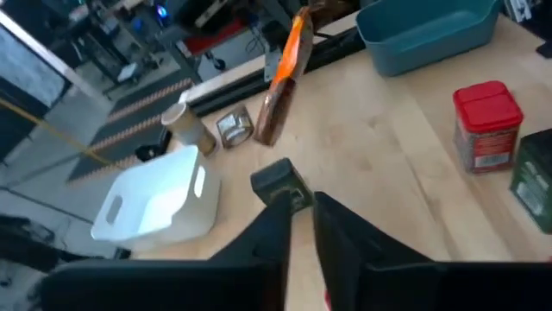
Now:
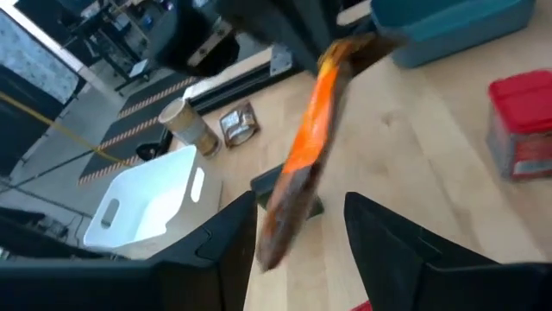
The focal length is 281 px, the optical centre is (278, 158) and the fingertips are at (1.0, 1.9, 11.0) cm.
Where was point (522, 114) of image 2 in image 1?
[478, 117]
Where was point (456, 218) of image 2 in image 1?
[429, 206]
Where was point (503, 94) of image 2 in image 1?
[465, 101]
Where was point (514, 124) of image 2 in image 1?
[471, 126]
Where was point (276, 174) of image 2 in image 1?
[277, 167]
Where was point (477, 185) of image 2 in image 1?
[446, 178]
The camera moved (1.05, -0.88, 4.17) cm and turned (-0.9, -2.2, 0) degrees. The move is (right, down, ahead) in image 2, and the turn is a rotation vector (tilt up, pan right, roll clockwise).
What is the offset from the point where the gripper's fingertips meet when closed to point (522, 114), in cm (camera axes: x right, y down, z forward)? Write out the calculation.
In image 1: (478, 117)
Lens distortion: small
With the camera's turn undone = (478, 117) rotated by (0.9, 2.2, 0) degrees = (495, 111)
Shift in x = 495 − 522 = -27 px
Pixels from centre = 495 − 278 = 217 px
Depth = (focal length × move right − pixels from centre × move ahead) ÷ shift = (281 × 1.05 − 217 × 4.17) ÷ (-27) = (295.05 − 904.89) ÷ (-27) = -609.84 ÷ (-27) = 22.6 cm
Right of the camera ≈ 20.0 cm
Down from the camera ≈ -3.6 cm
Offset = (right, down, depth) − fingertips = (20.0, -3.6, 22.6) − (1.0, 1.9, 11.0) = (19.0, -5.5, 11.6) cm
Would the fingertips close on that exact spot? no
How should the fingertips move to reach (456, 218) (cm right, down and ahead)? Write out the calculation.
In image 1: (429, 206)
Lens distortion: small
With the camera's turn undone = (429, 206) rotated by (0.9, 2.2, 0) degrees = (443, 202)
Shift in y = 202 − 218 = -16 px
Pixels from centre = 202 − 158 = 44 px
Depth = (focal length × move down − pixels from centre × move ahead) ÷ shift = (281 × (-0.88) − 44 × 4.17) ÷ (-16) = (-247.28 − 183.48) ÷ (-16) = -430.76 ÷ (-16) = 26.9 cm
Right of the camera ≈ 17.3 cm
Down from the camera ≈ 5.9 cm
Offset = (right, down, depth) − fingertips = (17.3, 5.9, 26.9) − (1.0, 1.9, 11.0) = (16.3, 4.0, 15.9) cm
Would the fingertips close on that exact spot? no
